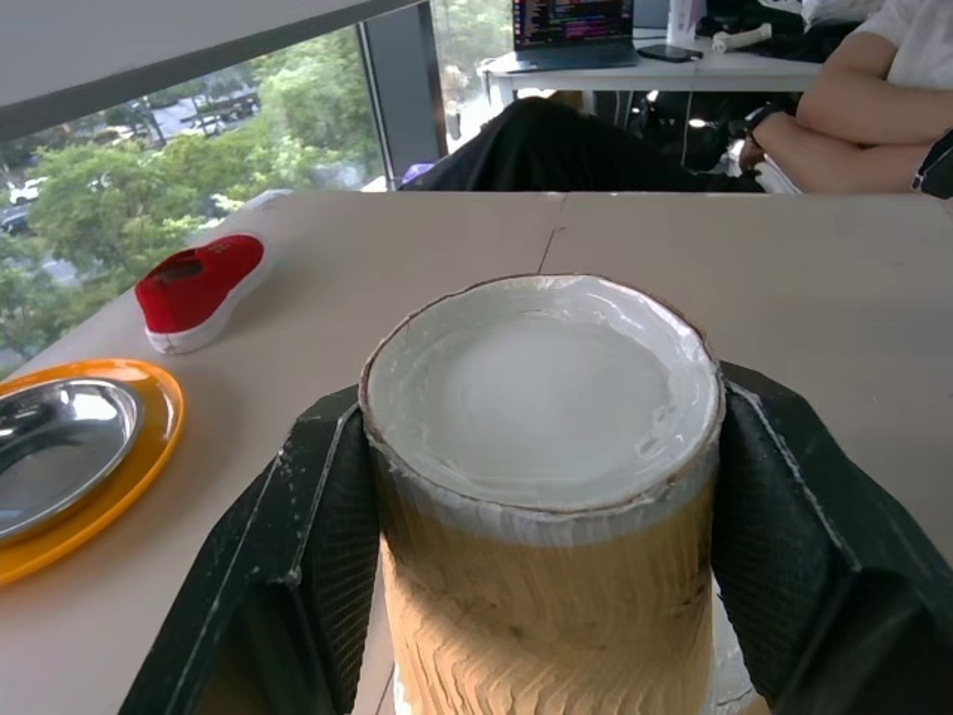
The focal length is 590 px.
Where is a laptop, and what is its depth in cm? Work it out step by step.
Position in the image: (571, 40)
Opposite edges: (514, 35), (632, 35)
Apparent span = 632 − 514 = 118 px
True span ≈ 19.9 cm
Distance from the camera = focal length × true span ÷ apparent span = 590 × 19.9 ÷ 118 = 99.5 cm
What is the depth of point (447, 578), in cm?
8.0
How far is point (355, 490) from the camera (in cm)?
7.9
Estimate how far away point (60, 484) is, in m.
0.35
